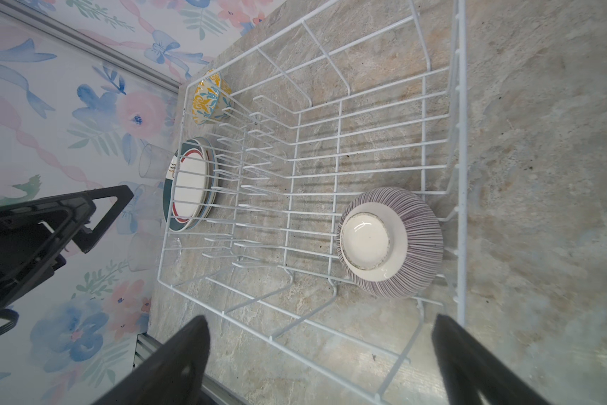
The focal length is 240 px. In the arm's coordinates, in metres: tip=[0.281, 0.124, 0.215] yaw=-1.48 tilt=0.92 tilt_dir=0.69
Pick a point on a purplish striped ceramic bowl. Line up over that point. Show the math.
Purplish striped ceramic bowl: at (390, 238)
Going straight down, the gripper lands at: (422, 287)
Offset right in the picture ≈ -0.013 m
Offset up in the picture ≈ 0.041 m
Picture right, in the arm's axes = (cos(yaw), sin(yaw)) = (cos(-1.48), sin(-1.48)) = (0.091, -0.996)
Picture up, in the arm's axes = (-sin(yaw), cos(yaw)) = (0.996, 0.091)
Move = offset right × picture right + offset up × picture up = -0.013 × (0.091, -0.996) + 0.041 × (0.996, 0.091) = (0.040, 0.017) m
New position = tip + move = (0.281, 0.124) + (0.040, 0.017) = (0.321, 0.141) m
Distance to move = √(0.040² + 0.017²) = 0.043 m
Lined up already (within 0.02 m)? 0.043 ≥ 0.02, so no
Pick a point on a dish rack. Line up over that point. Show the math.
Dish rack: at (347, 138)
Going straight down, the gripper lands at: (422, 287)
Offset right in the picture ≈ -0.094 m
Offset up in the picture ≈ 0.183 m
Picture right, in the arm's axes = (cos(yaw), sin(yaw)) = (cos(-1.48), sin(-1.48)) = (0.091, -0.996)
Picture up, in the arm's axes = (-sin(yaw), cos(yaw)) = (0.996, 0.091)
Move = offset right × picture right + offset up × picture up = -0.094 × (0.091, -0.996) + 0.183 × (0.996, 0.091) = (0.174, 0.110) m
New position = tip + move = (0.281, 0.124) + (0.174, 0.110) = (0.455, 0.234) m
Distance to move = √(0.174² + 0.110²) = 0.206 m
Lined up already (within 0.02 m)? 0.206 ≥ 0.02, so no
